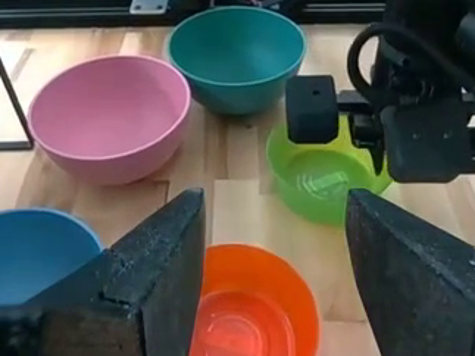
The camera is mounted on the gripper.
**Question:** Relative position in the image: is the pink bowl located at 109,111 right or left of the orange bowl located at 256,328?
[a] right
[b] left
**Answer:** b

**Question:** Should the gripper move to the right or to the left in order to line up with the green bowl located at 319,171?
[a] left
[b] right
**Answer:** b

